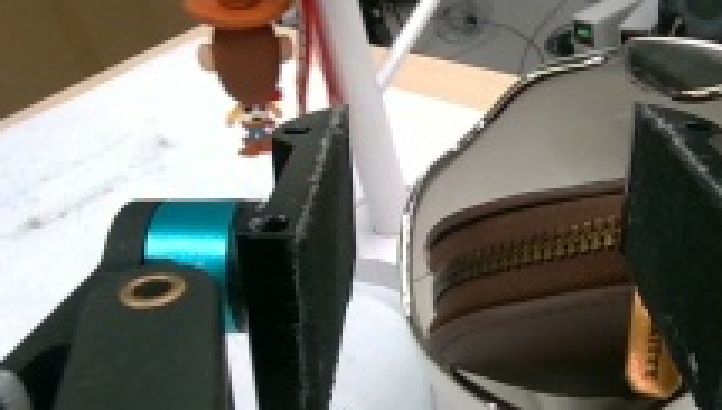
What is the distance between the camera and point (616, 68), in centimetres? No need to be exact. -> About 22 centimetres from the camera.
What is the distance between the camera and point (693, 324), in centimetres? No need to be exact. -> About 9 centimetres from the camera.
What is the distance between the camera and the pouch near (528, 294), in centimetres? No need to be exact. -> About 17 centimetres from the camera.
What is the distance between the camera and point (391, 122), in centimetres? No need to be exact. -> About 46 centimetres from the camera.
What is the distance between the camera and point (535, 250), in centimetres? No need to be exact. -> About 17 centimetres from the camera.
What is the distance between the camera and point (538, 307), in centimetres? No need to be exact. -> About 17 centimetres from the camera.
